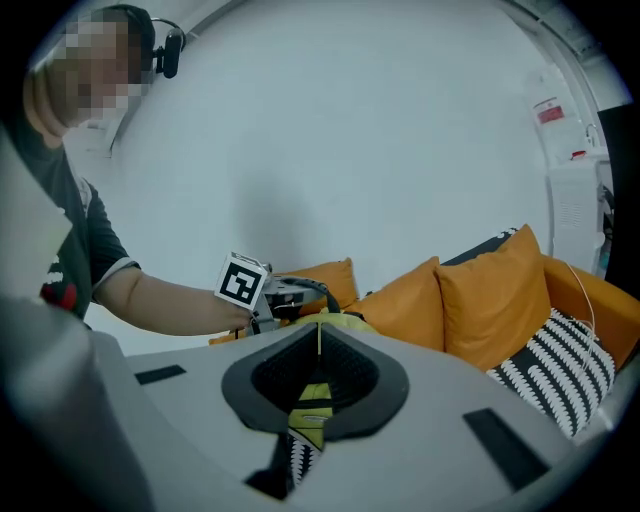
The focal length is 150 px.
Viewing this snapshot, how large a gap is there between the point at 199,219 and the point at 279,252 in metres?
0.45

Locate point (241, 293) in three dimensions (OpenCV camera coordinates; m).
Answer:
(-0.118, 0.061, 0.208)

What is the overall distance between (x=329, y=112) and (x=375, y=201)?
1.230 feet

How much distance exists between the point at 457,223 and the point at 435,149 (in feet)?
0.93

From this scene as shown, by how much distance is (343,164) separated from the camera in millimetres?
477

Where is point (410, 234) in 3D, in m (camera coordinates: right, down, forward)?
(0.324, -0.065, 0.492)

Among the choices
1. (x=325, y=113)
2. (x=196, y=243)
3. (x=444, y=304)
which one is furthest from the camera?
(x=196, y=243)

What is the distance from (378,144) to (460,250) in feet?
1.65

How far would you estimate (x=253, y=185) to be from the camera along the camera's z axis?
54.2cm

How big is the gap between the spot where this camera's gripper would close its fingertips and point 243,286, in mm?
148

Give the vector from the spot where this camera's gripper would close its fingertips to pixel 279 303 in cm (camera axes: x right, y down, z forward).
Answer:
(-6.4, 3.5, 14.3)

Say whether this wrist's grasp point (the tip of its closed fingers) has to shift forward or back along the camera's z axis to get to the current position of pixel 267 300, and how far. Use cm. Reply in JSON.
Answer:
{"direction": "forward", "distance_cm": 13.2}

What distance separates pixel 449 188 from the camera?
42.1 centimetres

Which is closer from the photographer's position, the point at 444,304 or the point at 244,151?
the point at 444,304

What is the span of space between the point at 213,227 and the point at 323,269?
1.753ft

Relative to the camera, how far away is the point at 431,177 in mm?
428

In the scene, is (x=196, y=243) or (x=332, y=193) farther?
(x=196, y=243)

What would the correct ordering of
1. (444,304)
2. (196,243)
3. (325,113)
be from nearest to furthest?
(444,304) → (325,113) → (196,243)

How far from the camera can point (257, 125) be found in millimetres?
482

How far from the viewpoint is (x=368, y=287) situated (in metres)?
0.56

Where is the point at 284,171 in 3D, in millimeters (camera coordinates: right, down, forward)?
(-132, -302, 513)

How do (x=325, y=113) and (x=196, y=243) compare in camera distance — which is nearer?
(x=325, y=113)

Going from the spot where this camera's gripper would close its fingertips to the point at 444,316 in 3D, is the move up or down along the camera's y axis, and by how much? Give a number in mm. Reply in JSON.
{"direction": "down", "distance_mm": 126}

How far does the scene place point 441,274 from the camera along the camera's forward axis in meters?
0.34

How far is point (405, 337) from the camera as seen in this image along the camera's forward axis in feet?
1.16

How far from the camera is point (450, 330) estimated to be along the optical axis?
0.31 metres

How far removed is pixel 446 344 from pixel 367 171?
1.970 ft
